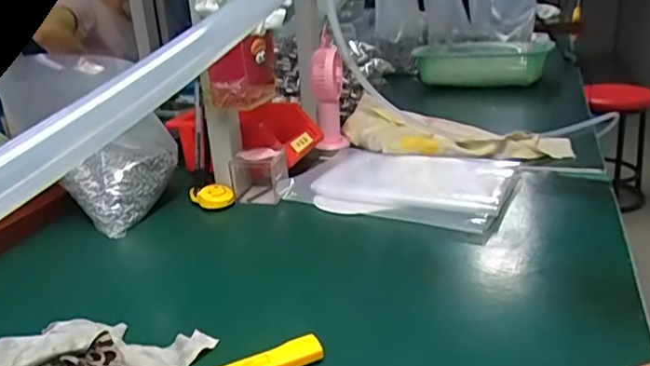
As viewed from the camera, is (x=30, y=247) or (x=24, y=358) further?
(x=30, y=247)

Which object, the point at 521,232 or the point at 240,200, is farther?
the point at 240,200

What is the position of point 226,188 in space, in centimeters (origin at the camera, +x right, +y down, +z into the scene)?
(-12.4, 0.7, 69.3)

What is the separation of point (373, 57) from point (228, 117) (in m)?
0.48

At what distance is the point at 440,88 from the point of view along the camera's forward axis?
4.524 feet

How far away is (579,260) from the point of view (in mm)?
515

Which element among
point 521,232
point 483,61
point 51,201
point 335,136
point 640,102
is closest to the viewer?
point 521,232

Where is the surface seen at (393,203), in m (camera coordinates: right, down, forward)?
(0.079, 0.024, 0.633)

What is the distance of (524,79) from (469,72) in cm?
12.3

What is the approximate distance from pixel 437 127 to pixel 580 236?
1.081 feet

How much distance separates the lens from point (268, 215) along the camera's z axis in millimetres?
676

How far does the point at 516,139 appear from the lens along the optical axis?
74.5cm

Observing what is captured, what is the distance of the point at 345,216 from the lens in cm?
63.2

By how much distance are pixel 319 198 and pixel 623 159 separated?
2.02 metres

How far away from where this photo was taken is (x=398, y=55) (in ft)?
5.49

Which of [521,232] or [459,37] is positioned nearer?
[521,232]

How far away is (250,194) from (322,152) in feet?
0.65

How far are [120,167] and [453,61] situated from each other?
84.9 cm

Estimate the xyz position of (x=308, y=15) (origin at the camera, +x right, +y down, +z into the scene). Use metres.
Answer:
(-0.027, -0.281, 0.924)

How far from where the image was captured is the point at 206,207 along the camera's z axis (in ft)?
2.22

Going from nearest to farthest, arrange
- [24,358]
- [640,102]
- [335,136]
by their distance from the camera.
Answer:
[24,358]
[335,136]
[640,102]

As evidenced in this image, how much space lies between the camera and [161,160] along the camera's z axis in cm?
67.4

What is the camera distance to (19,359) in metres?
0.39
